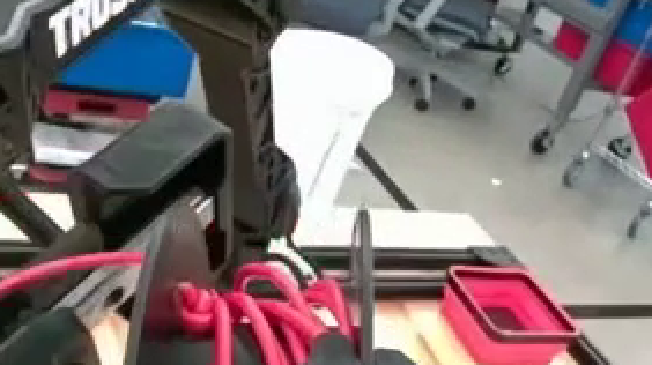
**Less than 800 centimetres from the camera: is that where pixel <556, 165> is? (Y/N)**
Y

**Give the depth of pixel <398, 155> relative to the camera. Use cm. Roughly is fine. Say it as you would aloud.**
three hundred twenty-two centimetres

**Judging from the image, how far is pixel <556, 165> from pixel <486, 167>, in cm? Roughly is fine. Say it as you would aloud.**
forty-seven centimetres

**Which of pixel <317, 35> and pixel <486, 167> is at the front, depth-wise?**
pixel <317, 35>

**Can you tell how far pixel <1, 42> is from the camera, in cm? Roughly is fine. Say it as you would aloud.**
twenty-five centimetres

